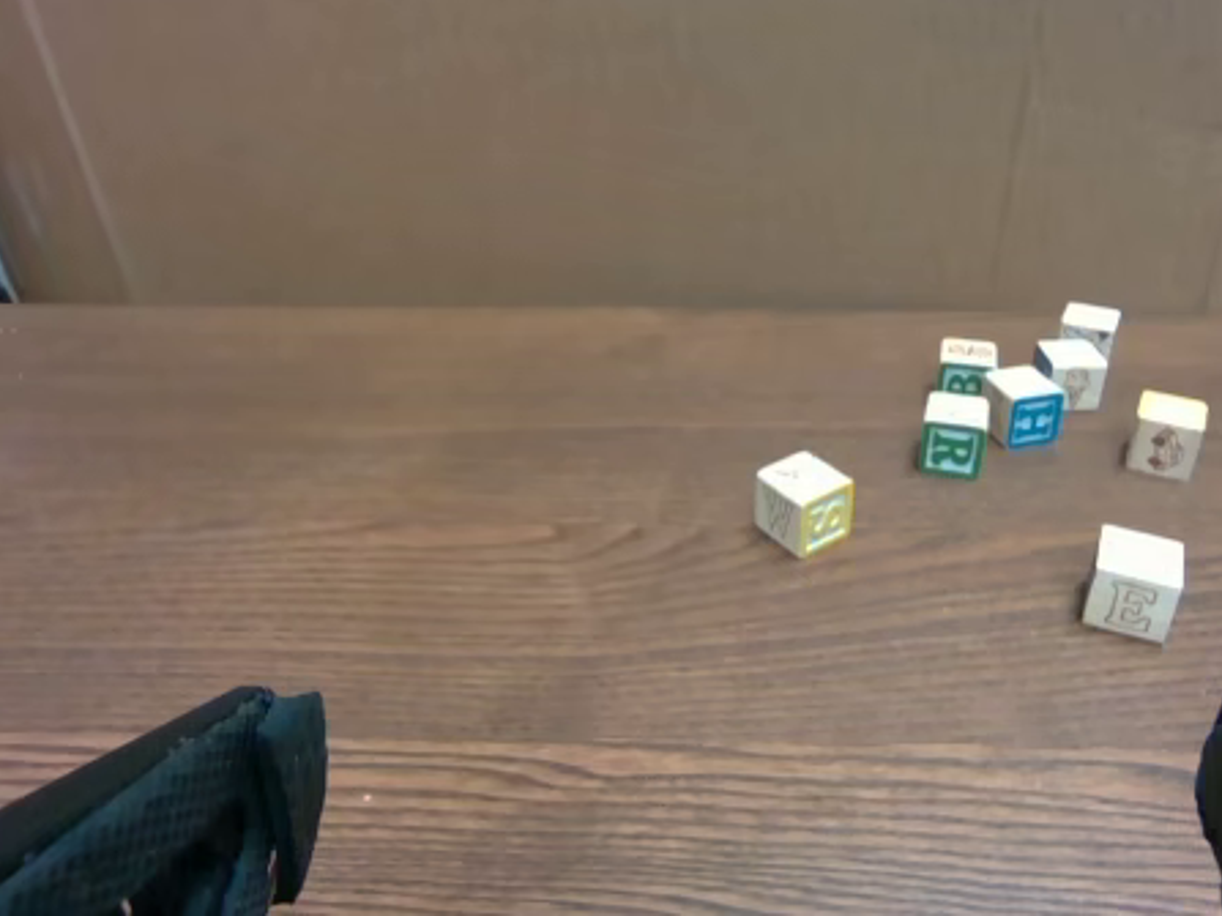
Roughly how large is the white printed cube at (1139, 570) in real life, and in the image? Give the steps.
Real size ≈ 3.9 cm
Edge pixels: (1124, 632), (1149, 534)
Size in pixels = √((1149 − 1124)² + (632 − 534)²) = 101 px
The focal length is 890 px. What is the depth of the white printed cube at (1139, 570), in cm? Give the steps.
Distance from the camera = focal length × real size / size in pixels = 890 × 3.9 / 101 = 34.4 cm
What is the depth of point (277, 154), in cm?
62.7
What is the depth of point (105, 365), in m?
0.554
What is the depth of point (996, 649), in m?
0.338
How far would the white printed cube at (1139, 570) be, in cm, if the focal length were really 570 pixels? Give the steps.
Distance from the camera = focal length × real size / size in pixels = 570 × 3.9 / 101 = 22.0 cm
